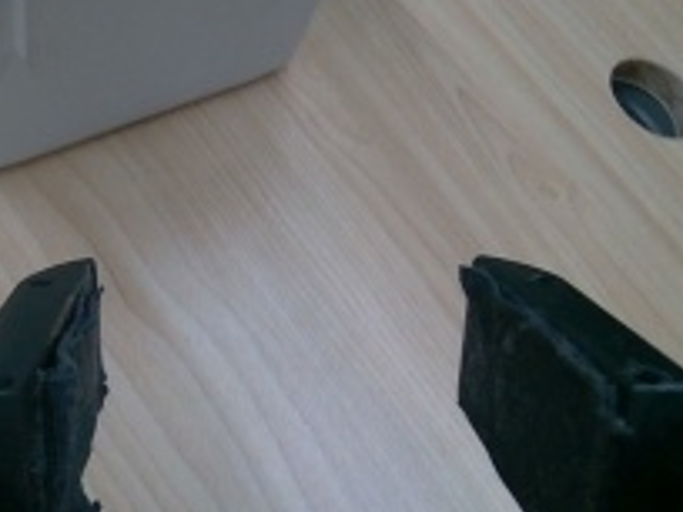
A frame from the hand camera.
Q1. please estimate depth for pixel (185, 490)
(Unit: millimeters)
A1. Along the camera's viewing axis, pixel (185, 490) is 224 millimeters out.

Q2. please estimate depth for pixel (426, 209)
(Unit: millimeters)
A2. Along the camera's viewing axis, pixel (426, 209) is 311 millimeters out.

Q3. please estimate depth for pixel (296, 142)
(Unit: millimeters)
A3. Along the camera's viewing axis, pixel (296, 142) is 303 millimeters out.

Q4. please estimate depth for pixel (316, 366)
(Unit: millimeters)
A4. Along the camera's viewing axis, pixel (316, 366) is 260 millimeters out.

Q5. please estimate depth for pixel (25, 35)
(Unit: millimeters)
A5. Along the camera's viewing axis, pixel (25, 35) is 196 millimeters out.

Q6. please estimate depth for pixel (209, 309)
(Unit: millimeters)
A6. Along the camera's viewing axis, pixel (209, 309) is 255 millimeters out.

